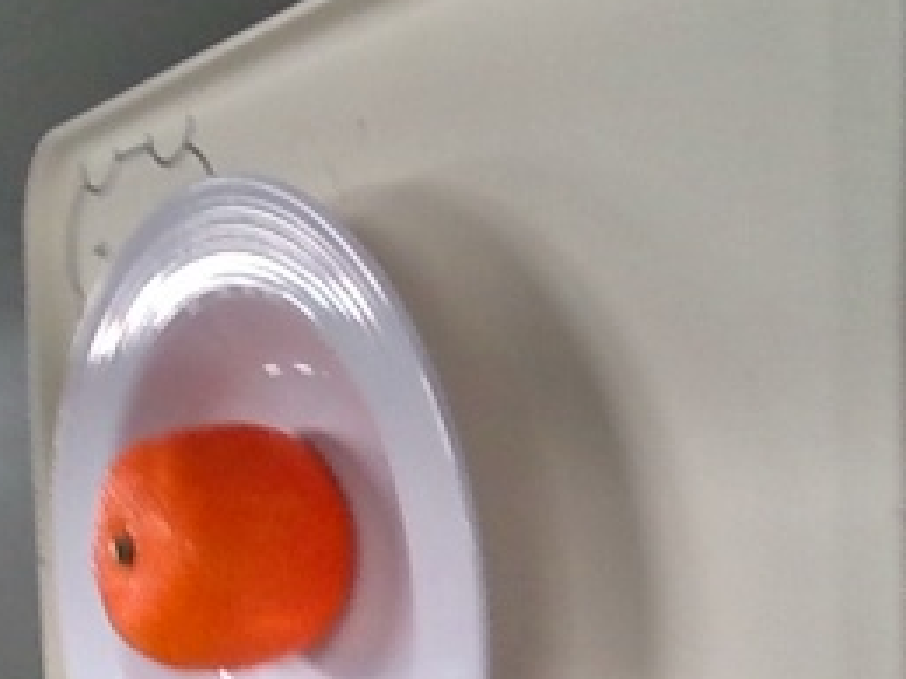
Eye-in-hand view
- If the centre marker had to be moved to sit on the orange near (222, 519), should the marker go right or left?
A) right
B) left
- B) left
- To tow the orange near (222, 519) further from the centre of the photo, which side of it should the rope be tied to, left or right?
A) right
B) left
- B) left
